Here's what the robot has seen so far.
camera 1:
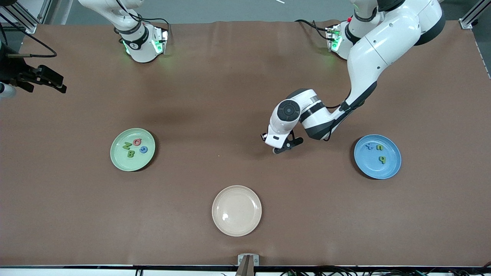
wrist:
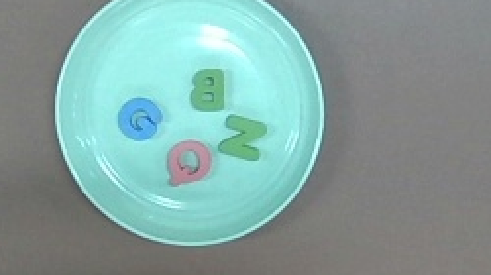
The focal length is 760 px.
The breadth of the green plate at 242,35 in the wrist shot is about 199 mm.
